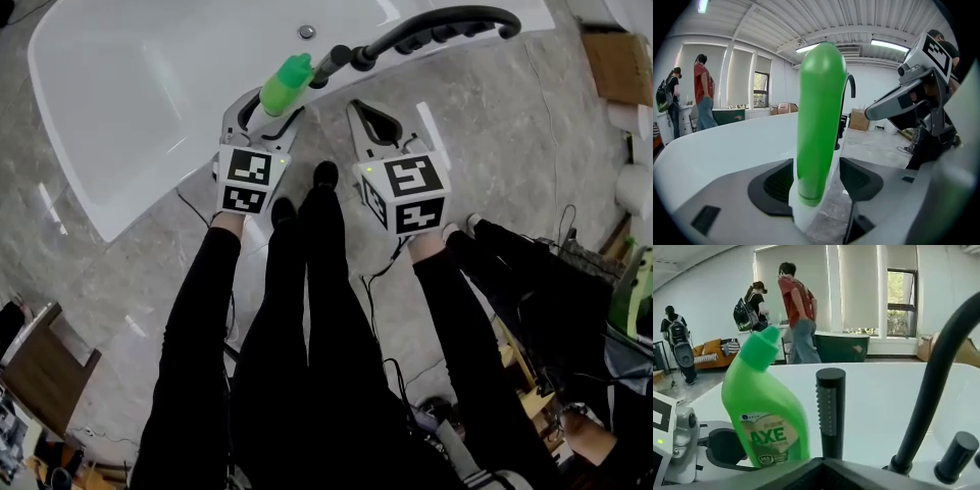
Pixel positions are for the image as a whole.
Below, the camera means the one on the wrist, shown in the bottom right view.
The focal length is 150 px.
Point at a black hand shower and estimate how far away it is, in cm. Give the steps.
Position in the image: (829, 413)
Edge pixels: (818, 413), (844, 413)
Span in pixels = 844 - 818 = 26 px
Actual span ≈ 2.5 cm
Depth = focal length · actual span / span in pixels = 150 · 2.5 / 26 = 14.4 cm
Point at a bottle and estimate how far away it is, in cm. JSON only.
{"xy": [764, 409], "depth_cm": 13.7}
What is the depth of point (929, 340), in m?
2.269
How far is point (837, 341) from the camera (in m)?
2.379
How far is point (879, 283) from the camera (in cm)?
254.6
